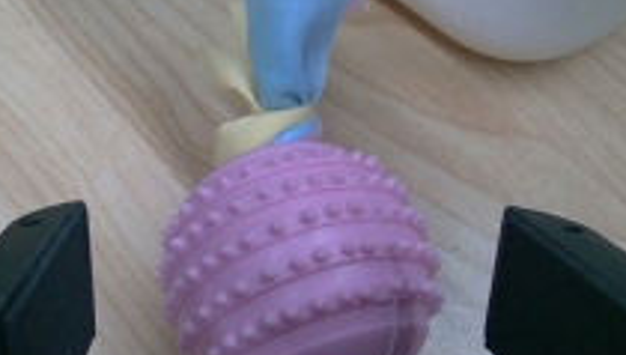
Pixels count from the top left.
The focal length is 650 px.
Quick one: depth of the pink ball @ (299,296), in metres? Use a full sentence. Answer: The z-distance from the camera to the pink ball @ (299,296) is 0.111 metres.
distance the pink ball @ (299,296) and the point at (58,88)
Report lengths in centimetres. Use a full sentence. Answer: The 3D distance between the pink ball @ (299,296) and the point at (58,88) comes to 11.3 centimetres.
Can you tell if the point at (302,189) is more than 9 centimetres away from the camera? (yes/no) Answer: yes
